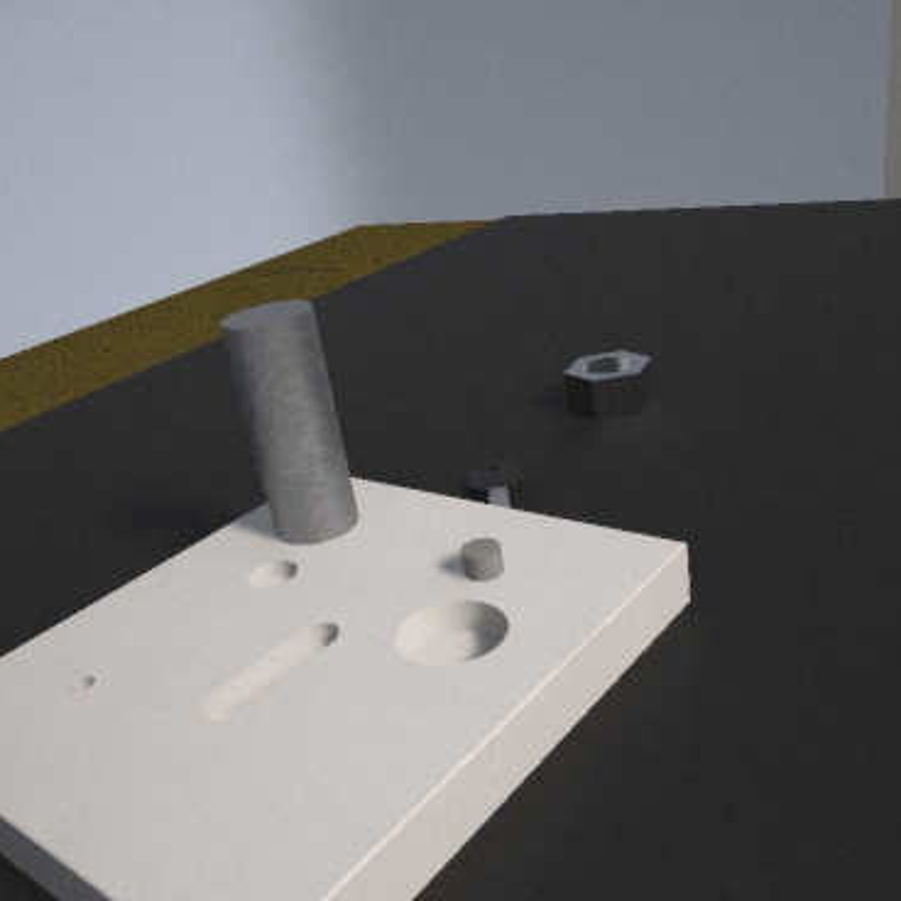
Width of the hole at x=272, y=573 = 1.6 cm
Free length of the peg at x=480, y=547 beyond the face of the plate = 0.8 cm
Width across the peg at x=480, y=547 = 1.1 cm
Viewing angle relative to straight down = 68 deg
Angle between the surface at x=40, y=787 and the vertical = 90 deg
